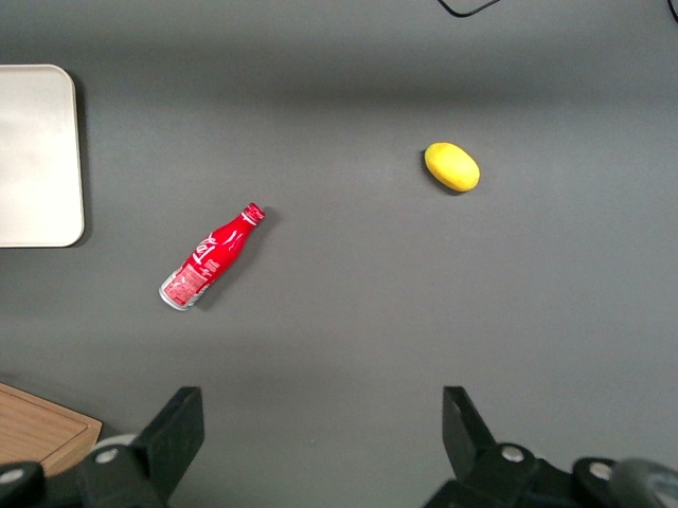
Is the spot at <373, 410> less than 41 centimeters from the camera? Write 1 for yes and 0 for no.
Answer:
0
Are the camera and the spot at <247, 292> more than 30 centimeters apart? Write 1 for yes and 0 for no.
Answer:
1
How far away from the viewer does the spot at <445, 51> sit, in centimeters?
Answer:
56.6
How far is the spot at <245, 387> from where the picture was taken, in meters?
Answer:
0.616
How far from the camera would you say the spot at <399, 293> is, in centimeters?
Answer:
59.9
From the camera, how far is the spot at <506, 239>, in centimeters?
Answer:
59.1
